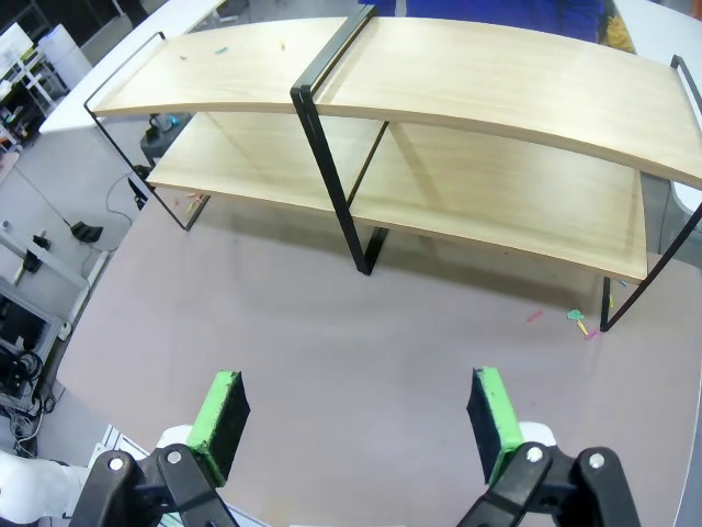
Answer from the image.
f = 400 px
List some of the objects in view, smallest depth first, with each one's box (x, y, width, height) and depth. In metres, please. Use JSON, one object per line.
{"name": "green plastic piece", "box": [477, 368, 47, 116], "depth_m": 0.108}
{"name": "white table", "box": [58, 197, 644, 330], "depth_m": 0.564}
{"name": "white table", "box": [39, 0, 185, 134], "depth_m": 1.542}

